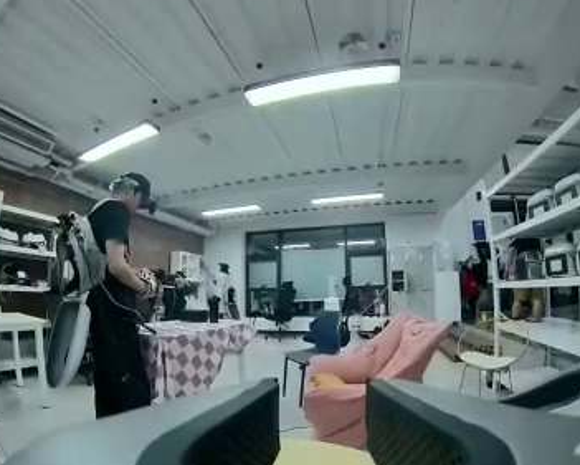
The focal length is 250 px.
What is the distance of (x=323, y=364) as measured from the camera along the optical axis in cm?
135.2

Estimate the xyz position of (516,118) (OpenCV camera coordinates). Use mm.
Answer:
(2564, -1414, 2117)

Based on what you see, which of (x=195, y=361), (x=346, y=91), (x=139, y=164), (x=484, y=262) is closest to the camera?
(x=195, y=361)

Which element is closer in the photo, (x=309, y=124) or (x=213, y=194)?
(x=309, y=124)

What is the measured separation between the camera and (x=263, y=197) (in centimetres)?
468.1

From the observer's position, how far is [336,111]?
2532 mm

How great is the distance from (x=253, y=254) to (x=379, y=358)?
3872 mm

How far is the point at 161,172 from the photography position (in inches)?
149.83

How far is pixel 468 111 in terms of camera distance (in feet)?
7.324

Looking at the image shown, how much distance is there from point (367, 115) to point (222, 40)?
1.630 meters

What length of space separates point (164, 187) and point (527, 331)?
5.345 meters

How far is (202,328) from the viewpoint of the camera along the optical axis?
1516 millimetres

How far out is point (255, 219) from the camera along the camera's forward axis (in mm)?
5046

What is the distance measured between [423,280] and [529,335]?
335.2 centimetres

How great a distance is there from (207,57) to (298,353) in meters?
2.744

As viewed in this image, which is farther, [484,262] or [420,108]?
[484,262]

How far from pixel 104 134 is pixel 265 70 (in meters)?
2.143

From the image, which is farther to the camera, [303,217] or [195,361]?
[303,217]

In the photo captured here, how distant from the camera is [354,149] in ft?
10.769

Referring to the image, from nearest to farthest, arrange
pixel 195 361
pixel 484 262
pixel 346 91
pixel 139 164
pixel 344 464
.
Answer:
1. pixel 344 464
2. pixel 195 361
3. pixel 346 91
4. pixel 139 164
5. pixel 484 262

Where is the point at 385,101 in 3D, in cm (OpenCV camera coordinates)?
(95.2, -136.5, 232.0)

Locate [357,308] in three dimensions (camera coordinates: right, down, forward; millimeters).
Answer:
(1275, 1437, 4436)

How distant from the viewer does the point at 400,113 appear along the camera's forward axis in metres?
2.464
